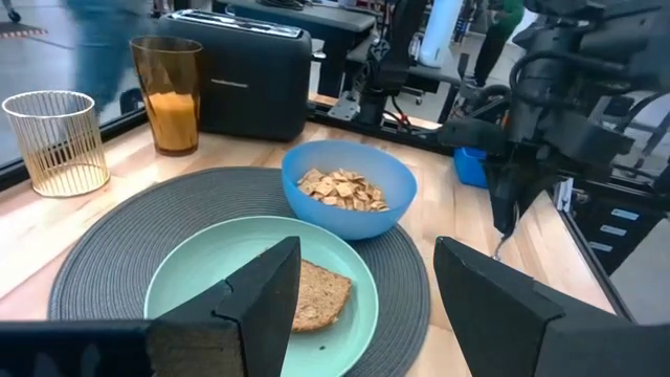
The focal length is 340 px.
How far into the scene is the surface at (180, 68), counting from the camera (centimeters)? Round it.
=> 47 cm
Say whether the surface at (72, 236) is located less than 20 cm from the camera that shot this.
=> no
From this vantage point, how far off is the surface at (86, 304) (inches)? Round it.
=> 11 in
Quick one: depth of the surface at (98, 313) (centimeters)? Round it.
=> 29 cm
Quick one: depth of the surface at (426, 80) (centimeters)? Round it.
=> 113 cm
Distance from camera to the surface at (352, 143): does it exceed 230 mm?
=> yes
